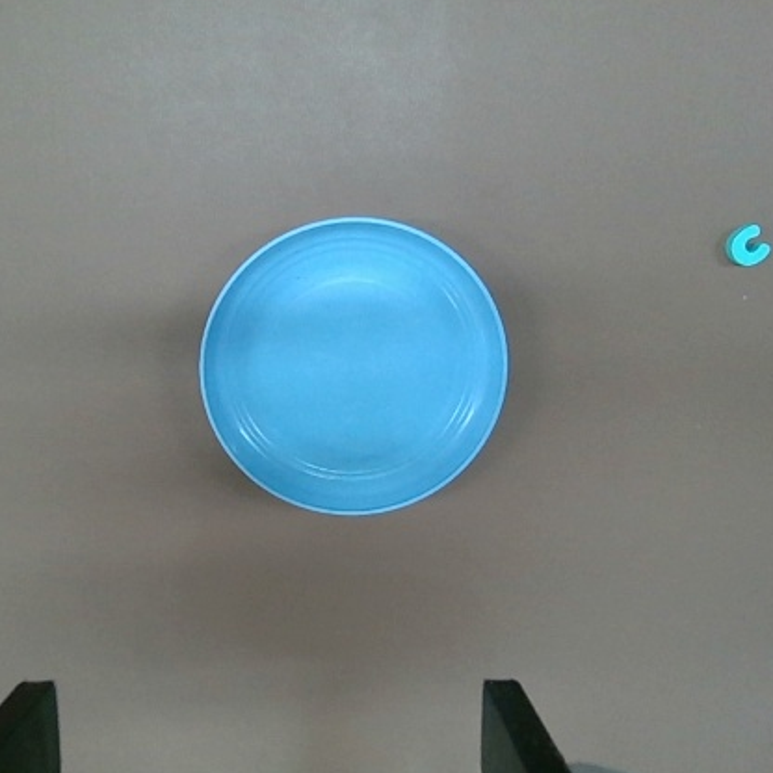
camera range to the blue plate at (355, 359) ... 48.0 cm
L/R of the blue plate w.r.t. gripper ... right
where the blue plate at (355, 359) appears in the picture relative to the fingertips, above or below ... above
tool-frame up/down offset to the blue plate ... 7.7 cm up
